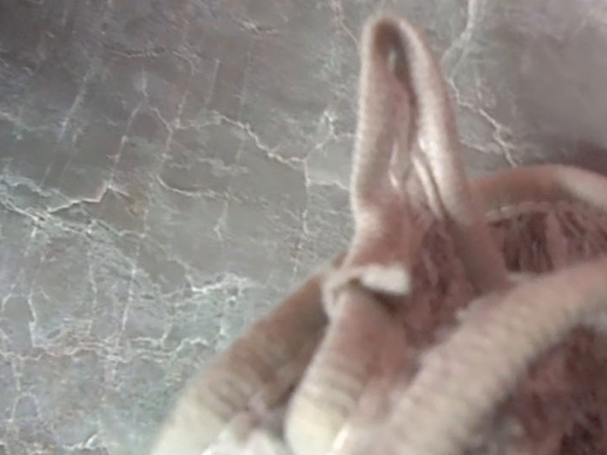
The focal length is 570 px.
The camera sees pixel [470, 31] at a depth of 13.3 centimeters.
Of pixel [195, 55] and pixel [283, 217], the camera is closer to pixel [283, 217].
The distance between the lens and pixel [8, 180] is 19.7 centimeters.
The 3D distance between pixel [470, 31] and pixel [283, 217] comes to 6.1 centimeters.
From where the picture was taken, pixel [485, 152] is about 12.4 centimeters away.
